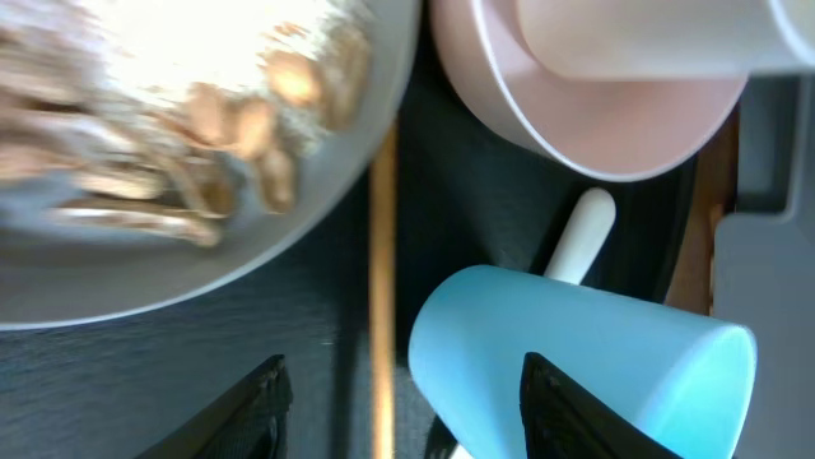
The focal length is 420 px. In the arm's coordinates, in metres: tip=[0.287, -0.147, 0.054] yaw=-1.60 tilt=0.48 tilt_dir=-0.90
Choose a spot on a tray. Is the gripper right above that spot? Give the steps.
Tray: at (408, 415)
Going straight down, the gripper lands at: (342, 296)
Offset right in the picture ≈ 0.028 m
Offset up in the picture ≈ -0.055 m
Picture right, in the arm's axes = (cos(yaw), sin(yaw)) = (cos(-1.60), sin(-1.60)) = (-0.029, -1.000)
Picture up, in the arm's axes = (-sin(yaw), cos(yaw)) = (1.000, -0.029)
Move = offset right · picture right + offset up · picture up = 0.028 · (-0.029, -1.000) + (-0.055) · (1.000, -0.029) = (-0.056, -0.026) m
New position = tip + move = (0.287, -0.147) + (-0.056, -0.026) = (0.231, -0.173) m
Distance to move = √((-0.056)² + (-0.026)²) = 0.062 m
Lined up (within 0.02 m)? 0.062 ≥ 0.02, so no
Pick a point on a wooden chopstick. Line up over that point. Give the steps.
Wooden chopstick: at (380, 281)
Going straight down, the gripper lands at: (342, 296)
Offset right in the picture ≈ 0.011 m
Offset up in the picture ≈ 0.007 m
Picture right, in the arm's axes = (cos(yaw), sin(yaw)) = (cos(-1.60), sin(-1.60)) = (-0.029, -1.000)
Picture up, in the arm's axes = (-sin(yaw), cos(yaw)) = (1.000, -0.029)
Move = offset right · picture right + offset up · picture up = 0.011 · (-0.029, -1.000) + 0.007 · (1.000, -0.029) = (0.007, -0.011) m
New position = tip + move = (0.287, -0.147) + (0.007, -0.011) = (0.294, -0.158) m
Distance to move = √(0.007² + (-0.011)²) = 0.013 m
Already lined up (within 0.02 m)? 0.013 < 0.02, so yes
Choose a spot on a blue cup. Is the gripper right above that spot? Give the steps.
Blue cup: at (573, 357)
Going straight down, the gripper lands at: (342, 296)
Offset right in the picture ≈ 0.041 m
Offset up in the picture ≈ 0.001 m
Picture right, in the arm's axes = (cos(yaw), sin(yaw)) = (cos(-1.60), sin(-1.60)) = (-0.029, -1.000)
Picture up, in the arm's axes = (-sin(yaw), cos(yaw)) = (1.000, -0.029)
Move = offset right · picture right + offset up · picture up = 0.041 · (-0.029, -1.000) + 0.001 · (1.000, -0.029) = (0.000, -0.041) m
New position = tip + move = (0.287, -0.147) + (0.000, -0.041) = (0.287, -0.188) m
Distance to move = √(0.000² + (-0.041)²) = 0.041 m
Lined up (within 0.02 m)? 0.041 ≥ 0.02, so no
